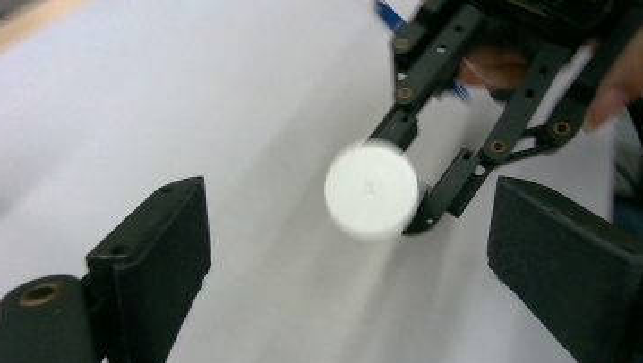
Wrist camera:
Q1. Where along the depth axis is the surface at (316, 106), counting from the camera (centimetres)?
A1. About 29.3 cm from the camera.

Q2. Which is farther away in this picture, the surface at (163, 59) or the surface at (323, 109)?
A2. The surface at (163, 59) lies farther out.

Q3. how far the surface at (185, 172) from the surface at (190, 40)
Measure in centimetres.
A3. It's about 16.2 cm.

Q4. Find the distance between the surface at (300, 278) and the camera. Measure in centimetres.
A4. Around 21.0 cm.

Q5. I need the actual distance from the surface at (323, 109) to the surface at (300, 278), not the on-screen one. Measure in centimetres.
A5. Roughly 13.3 cm in a straight line.

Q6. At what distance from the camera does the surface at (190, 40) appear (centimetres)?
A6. It's 35.5 cm away.

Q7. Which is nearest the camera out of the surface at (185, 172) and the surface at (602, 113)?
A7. The surface at (602, 113), by the look of it.

